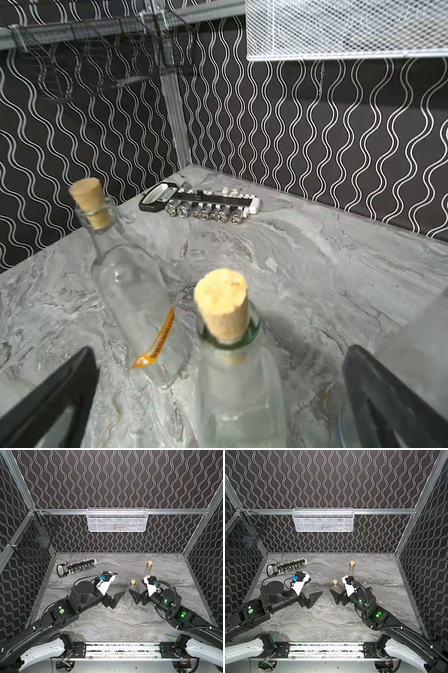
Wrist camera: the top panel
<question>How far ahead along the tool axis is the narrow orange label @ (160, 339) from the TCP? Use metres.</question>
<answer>Approx. 0.137 m.</answer>
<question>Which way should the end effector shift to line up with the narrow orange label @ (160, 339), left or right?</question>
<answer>Left.</answer>
